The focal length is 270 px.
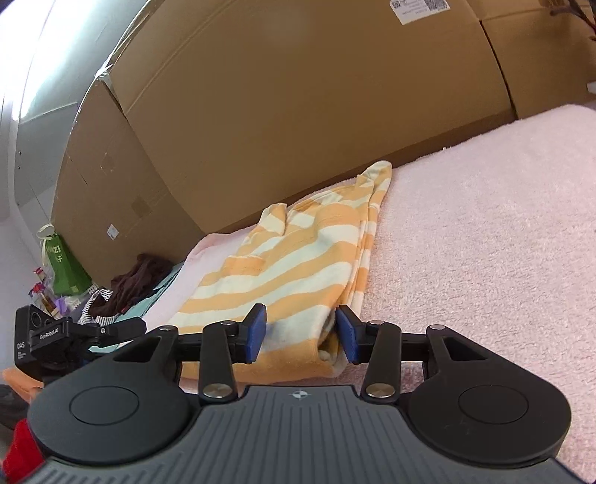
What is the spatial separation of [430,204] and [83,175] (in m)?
0.920

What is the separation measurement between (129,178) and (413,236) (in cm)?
68.0

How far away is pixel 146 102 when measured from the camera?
0.455 m

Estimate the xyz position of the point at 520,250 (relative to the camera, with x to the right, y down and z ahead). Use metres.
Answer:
(0.153, 0.006, 0.151)

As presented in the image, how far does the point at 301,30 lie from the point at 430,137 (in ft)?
0.810

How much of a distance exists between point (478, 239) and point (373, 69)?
27.7 cm

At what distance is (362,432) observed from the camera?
0.144 ft

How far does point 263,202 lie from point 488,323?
1.526 feet

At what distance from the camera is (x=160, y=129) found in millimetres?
489

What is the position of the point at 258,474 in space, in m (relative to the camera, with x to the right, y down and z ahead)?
(-0.007, 0.038, 0.034)

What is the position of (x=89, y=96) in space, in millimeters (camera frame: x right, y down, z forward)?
(-541, -370, 483)

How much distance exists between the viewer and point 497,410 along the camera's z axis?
42 millimetres

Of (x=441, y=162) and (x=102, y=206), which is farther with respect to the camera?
(x=102, y=206)

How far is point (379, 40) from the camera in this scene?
0.295 m

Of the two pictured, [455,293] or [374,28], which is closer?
[455,293]

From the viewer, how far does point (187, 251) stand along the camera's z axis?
71.5cm

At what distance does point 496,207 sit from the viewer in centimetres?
20.1

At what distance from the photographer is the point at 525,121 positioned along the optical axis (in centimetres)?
27.7

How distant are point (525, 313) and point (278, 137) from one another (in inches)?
16.68

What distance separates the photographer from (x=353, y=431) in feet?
0.146

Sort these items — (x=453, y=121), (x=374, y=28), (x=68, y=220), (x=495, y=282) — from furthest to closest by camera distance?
(x=68, y=220) > (x=453, y=121) > (x=374, y=28) > (x=495, y=282)

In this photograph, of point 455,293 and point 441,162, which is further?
point 441,162

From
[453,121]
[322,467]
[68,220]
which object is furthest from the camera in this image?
[68,220]
